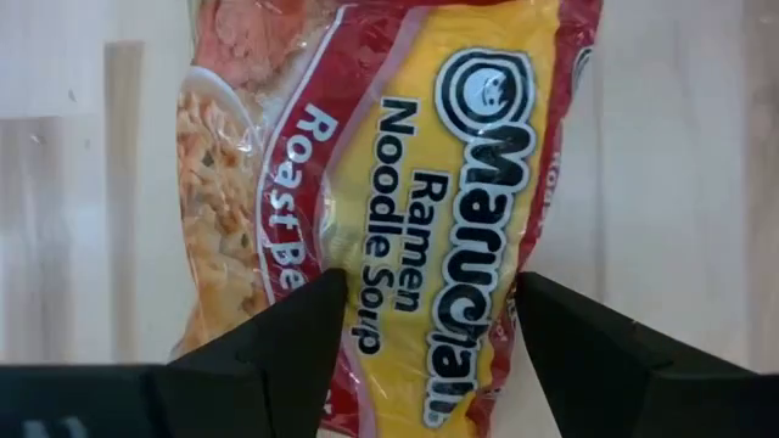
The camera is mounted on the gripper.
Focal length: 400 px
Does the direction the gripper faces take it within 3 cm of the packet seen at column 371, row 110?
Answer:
No.
